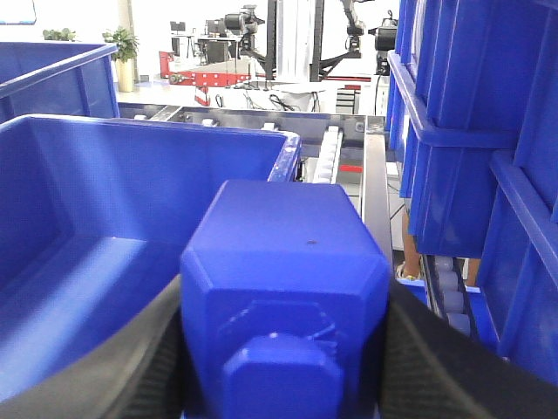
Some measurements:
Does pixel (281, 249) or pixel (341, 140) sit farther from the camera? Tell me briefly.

Pixel (341, 140), I'd say.

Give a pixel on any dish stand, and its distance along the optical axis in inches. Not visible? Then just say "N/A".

N/A

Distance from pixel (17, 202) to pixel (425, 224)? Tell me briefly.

Just about 19.5 in.

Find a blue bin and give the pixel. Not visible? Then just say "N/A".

(78, 217)

